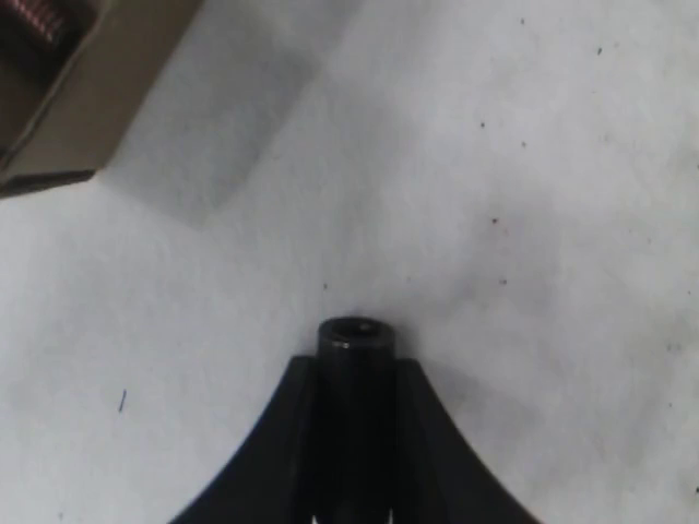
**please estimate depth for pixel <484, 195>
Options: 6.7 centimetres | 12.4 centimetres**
12.4 centimetres

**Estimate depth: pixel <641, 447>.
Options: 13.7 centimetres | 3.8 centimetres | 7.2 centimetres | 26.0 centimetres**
13.7 centimetres

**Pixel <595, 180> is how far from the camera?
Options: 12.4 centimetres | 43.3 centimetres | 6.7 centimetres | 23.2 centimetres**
12.4 centimetres

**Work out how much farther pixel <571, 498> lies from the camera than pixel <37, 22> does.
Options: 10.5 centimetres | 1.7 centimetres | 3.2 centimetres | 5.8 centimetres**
3.2 centimetres

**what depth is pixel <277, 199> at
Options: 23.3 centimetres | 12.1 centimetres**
12.1 centimetres

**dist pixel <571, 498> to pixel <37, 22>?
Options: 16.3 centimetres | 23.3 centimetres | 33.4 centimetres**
16.3 centimetres

